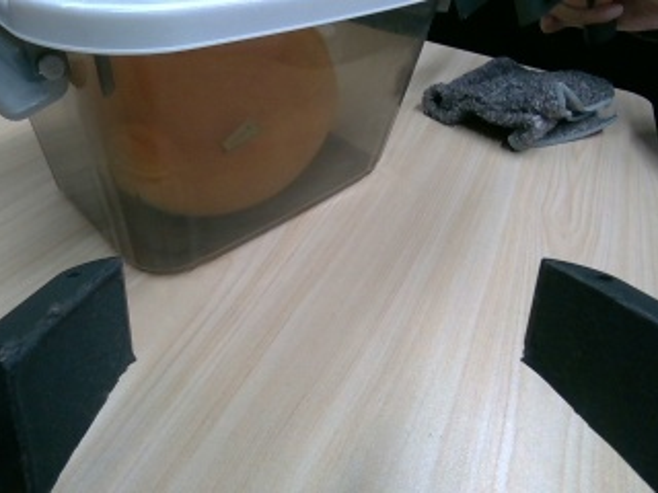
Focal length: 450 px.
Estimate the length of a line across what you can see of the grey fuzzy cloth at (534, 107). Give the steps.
Real span ≈ 16.1 cm
Edge pixels: (429, 88), (611, 122)
Span in pixels = √((611 − 429)² + (122 − 88)²) = 185 px
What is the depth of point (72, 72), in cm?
15.0
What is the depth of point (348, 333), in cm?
21.6
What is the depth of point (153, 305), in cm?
21.9
